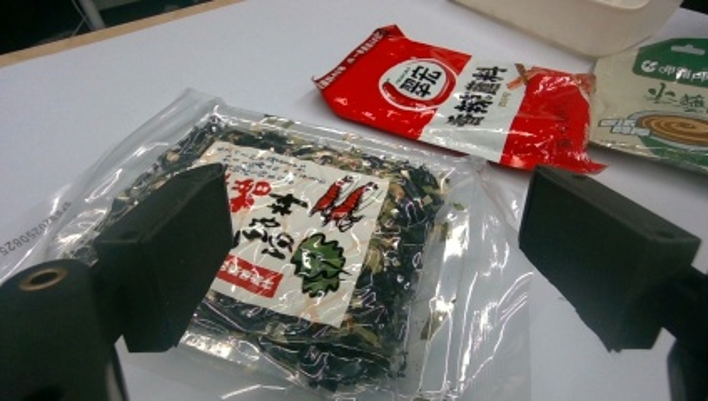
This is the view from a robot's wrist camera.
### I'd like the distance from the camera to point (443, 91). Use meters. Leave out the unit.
0.306

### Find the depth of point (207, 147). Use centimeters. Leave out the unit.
23.9

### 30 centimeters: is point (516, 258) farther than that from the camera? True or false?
False.

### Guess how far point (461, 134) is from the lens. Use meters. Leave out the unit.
0.261

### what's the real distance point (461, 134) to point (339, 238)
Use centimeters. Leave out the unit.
12.9

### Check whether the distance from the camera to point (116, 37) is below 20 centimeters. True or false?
False.

